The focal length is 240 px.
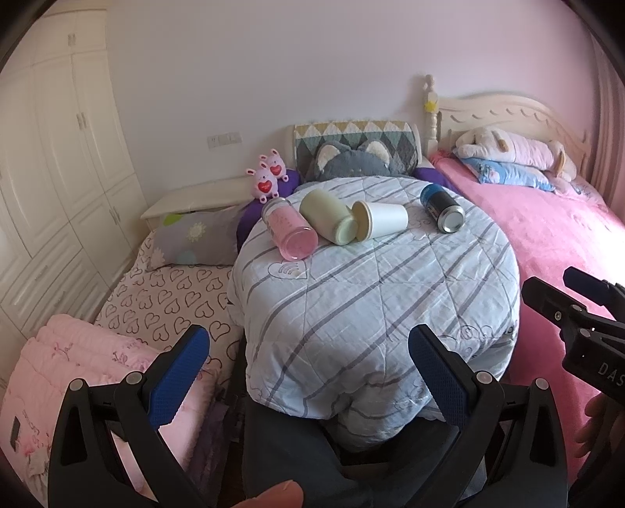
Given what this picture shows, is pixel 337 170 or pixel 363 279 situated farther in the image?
pixel 337 170

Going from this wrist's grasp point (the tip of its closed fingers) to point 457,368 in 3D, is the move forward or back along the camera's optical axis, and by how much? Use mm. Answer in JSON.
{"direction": "back", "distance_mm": 60}

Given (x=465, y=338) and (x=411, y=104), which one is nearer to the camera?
(x=465, y=338)

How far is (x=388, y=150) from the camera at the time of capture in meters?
1.136

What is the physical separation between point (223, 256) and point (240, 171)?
747mm

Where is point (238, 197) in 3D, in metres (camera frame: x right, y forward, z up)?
(-0.400, 1.329, 0.350)

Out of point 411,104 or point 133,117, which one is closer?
point 411,104

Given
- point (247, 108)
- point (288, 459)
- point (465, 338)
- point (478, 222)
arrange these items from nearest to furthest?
1. point (465, 338)
2. point (288, 459)
3. point (478, 222)
4. point (247, 108)

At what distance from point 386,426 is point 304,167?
47.86 inches

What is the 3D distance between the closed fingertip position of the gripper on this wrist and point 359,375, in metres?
0.212

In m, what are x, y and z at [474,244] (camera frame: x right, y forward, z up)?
(0.322, 0.384, 0.026)

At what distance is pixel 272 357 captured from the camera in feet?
1.107

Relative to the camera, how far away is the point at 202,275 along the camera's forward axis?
110.1 centimetres

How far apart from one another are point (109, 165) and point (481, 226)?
222.7cm

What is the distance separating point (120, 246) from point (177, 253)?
889mm

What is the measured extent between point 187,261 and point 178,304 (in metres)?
0.284

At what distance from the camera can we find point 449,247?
0.389m

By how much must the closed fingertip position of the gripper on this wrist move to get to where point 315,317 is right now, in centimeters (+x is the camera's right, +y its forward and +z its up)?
(1.2, 18.7, -4.6)

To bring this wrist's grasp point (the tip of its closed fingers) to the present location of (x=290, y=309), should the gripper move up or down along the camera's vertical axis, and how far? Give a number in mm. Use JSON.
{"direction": "down", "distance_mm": 38}

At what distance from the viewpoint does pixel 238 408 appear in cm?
74.4

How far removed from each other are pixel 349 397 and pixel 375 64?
152.1 centimetres

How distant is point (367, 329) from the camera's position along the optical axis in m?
0.292

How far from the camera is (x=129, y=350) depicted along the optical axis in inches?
22.37

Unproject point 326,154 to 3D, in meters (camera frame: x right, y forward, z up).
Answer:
(0.098, 1.134, 0.515)

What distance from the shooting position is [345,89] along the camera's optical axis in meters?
1.138

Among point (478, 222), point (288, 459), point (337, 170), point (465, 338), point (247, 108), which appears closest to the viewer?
point (465, 338)

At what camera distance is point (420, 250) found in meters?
0.394
